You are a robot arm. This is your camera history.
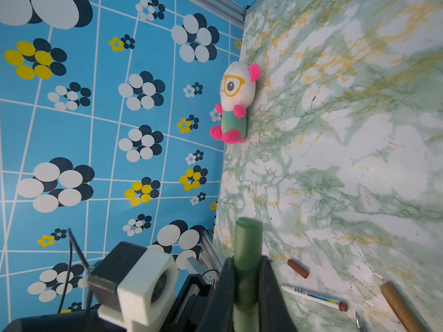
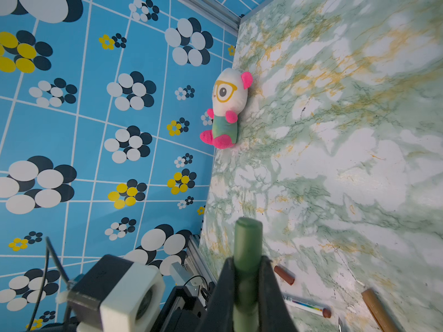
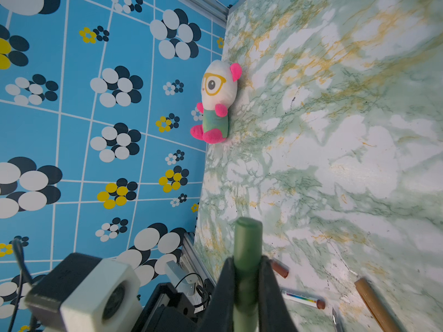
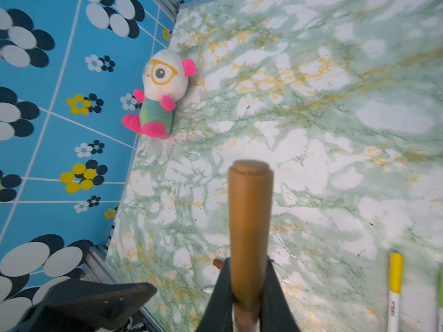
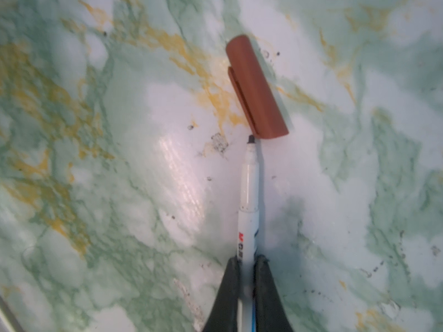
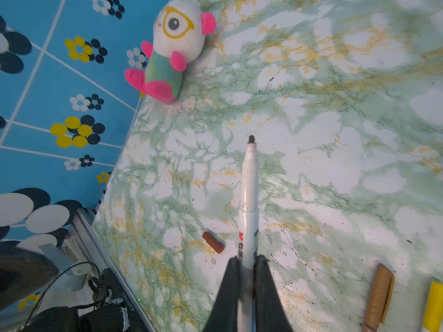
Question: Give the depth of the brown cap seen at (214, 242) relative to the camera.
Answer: Roughly 11.7 inches from the viewpoint.

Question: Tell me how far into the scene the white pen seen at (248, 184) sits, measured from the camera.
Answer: That's 3.3 inches.

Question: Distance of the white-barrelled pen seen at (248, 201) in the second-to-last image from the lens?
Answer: Somewhere near 3.5 inches.

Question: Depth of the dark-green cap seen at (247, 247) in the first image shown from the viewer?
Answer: Depth: 3.2 inches.

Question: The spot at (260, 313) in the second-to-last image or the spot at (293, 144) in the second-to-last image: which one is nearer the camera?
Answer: The nearer one is the spot at (260, 313) in the second-to-last image.

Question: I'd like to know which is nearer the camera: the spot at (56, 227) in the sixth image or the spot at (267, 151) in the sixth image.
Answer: Going with the spot at (267, 151) in the sixth image.

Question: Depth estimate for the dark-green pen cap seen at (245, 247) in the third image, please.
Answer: Maybe 3.2 inches.

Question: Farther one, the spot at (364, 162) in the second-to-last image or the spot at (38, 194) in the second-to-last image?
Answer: My answer is the spot at (38, 194) in the second-to-last image.

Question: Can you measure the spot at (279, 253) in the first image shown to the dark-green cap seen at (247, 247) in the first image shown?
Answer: Best guess: 13.0 inches.

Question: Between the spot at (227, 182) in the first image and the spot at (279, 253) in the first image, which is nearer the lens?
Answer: the spot at (279, 253) in the first image

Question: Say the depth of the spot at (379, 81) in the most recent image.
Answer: Maybe 8.2 inches.

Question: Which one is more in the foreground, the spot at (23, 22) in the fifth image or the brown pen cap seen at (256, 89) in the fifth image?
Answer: The closer one is the brown pen cap seen at (256, 89) in the fifth image.

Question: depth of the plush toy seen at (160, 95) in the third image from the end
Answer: Somewhere near 16.7 inches.

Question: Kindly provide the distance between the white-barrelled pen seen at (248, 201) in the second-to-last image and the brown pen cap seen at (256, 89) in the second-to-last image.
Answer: Straight line: 1.9 inches.

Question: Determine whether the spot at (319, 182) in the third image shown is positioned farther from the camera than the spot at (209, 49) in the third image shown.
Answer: No

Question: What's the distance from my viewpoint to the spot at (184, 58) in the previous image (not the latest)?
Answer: 3.4 inches.

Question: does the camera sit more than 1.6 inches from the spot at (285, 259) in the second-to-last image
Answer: Yes

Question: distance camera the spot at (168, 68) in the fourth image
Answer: 16.3 inches.

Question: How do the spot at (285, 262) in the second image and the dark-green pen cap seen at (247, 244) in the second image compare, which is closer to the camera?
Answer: The dark-green pen cap seen at (247, 244) in the second image, it seems.

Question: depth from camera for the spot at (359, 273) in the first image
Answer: 8.9 inches from the camera.

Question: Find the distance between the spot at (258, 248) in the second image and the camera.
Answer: Around 3.2 inches.

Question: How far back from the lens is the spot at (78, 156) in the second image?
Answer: 20.9 inches or so.

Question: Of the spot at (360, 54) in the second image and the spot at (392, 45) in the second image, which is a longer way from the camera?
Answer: The spot at (360, 54) in the second image is more distant.

